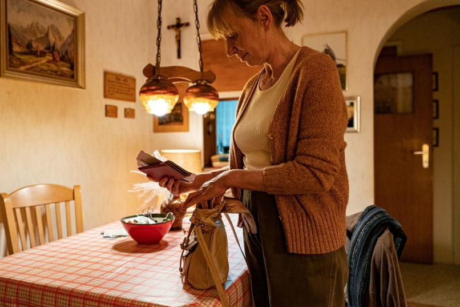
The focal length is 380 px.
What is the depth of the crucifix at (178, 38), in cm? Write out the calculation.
Opposite edges: (186, 21), (177, 58)
True span ≈ 32.9 cm
Apparent span = √((186 - 177)² + (58 - 21)²) = 38 px
Depth = focal length · true span / apparent span = 380 · 32.9 / 38 = 329.0 cm
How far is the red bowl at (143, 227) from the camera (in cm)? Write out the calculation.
Opposite edges: (120, 221), (174, 218)
True span ≈ 22.5 cm
Apparent span = √((174 - 120)² + (221 - 218)²) = 54 px
Depth = focal length · true span / apparent span = 380 · 22.5 / 54 = 158.3 cm
